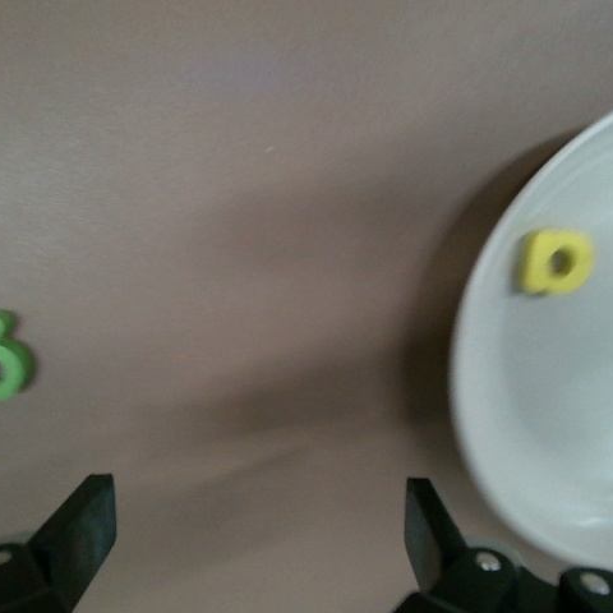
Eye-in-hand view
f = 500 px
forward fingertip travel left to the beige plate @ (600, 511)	1.8 inches.
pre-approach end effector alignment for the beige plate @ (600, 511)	Right by 5.7 inches and down by 1.4 inches.
